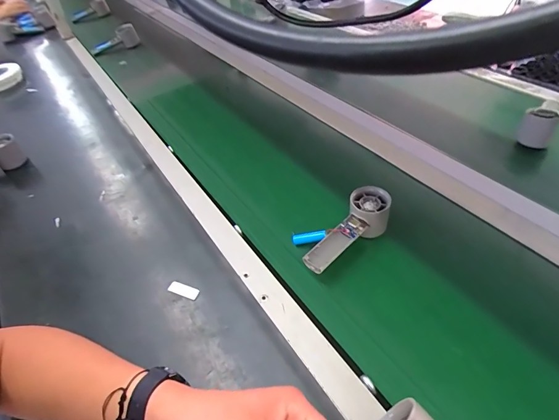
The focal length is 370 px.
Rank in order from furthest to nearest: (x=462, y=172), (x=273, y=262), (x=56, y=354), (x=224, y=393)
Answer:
(x=462, y=172)
(x=273, y=262)
(x=56, y=354)
(x=224, y=393)

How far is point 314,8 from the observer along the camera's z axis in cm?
124.7

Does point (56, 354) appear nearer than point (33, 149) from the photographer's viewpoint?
Yes

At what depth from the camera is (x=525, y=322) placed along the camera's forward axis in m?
0.46

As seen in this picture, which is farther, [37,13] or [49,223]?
[37,13]

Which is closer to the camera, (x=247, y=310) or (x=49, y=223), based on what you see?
(x=247, y=310)

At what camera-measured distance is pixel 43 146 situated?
1080 millimetres

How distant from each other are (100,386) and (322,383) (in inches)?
8.70

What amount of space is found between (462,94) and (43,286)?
1094 mm

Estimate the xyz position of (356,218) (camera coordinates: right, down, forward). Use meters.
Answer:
(0.111, 0.013, 0.526)

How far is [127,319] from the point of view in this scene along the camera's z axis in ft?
1.59

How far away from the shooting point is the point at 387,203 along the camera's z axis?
1.719 ft

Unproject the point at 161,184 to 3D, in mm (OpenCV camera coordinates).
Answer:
(-212, -45, 661)

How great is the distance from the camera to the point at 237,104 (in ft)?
3.03

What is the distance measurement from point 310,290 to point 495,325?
0.23 m

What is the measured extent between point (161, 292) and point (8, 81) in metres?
0.89

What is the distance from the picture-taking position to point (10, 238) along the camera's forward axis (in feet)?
2.09

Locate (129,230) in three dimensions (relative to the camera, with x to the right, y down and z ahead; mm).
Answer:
(-243, 32, 594)

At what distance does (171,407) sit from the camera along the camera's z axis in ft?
0.94

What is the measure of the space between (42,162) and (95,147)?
0.48 metres

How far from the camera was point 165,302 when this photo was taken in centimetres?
49.5

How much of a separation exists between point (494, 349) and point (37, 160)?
1.23 m

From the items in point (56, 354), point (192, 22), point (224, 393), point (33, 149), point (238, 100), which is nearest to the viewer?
point (224, 393)
